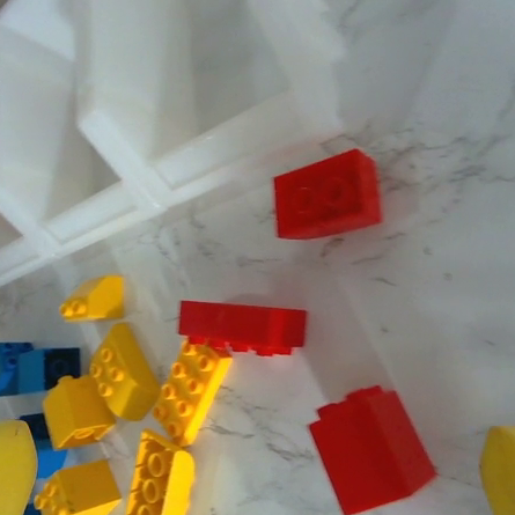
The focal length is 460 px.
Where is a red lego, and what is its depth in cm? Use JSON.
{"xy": [373, 453], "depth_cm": 17.6}
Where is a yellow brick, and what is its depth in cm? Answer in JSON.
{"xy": [76, 499], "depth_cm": 29.3}
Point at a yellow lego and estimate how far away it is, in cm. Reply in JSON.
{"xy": [164, 465], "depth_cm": 25.9}
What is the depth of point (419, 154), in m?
0.209
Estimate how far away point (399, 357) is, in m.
0.205
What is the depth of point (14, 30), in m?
0.338
